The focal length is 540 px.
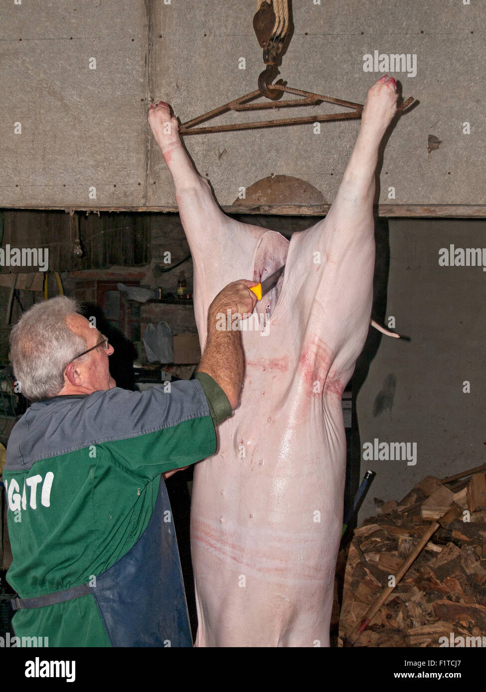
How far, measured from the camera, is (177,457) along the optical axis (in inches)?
69.1

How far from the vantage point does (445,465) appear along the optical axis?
216 inches

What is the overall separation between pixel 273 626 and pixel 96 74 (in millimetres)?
2366

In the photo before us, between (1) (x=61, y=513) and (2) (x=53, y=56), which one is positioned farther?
(2) (x=53, y=56)

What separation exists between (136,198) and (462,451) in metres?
4.41

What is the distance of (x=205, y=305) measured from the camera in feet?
7.38

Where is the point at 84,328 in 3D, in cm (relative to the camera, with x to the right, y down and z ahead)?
(-60, -7, 205)

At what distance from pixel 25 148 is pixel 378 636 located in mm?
3964

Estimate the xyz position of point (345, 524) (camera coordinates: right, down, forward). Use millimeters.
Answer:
(866, 1514, 4562)

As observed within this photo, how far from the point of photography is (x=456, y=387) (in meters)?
5.45

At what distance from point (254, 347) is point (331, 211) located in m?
0.57

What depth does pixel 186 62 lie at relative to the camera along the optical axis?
2338mm

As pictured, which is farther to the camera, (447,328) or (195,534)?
(447,328)

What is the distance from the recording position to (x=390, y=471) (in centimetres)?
561

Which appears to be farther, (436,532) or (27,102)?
(436,532)

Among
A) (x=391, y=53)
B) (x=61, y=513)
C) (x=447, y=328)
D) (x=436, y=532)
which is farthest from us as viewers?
(x=447, y=328)

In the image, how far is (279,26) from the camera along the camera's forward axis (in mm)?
2033

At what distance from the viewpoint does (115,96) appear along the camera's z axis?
7.82 feet

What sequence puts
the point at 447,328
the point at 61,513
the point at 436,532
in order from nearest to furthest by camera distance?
the point at 61,513 < the point at 436,532 < the point at 447,328

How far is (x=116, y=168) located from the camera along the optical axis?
2.42 meters

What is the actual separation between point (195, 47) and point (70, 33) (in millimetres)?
560

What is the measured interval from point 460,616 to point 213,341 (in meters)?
3.27

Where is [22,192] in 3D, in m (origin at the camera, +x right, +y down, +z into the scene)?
(-1.01, -0.70, 2.46)
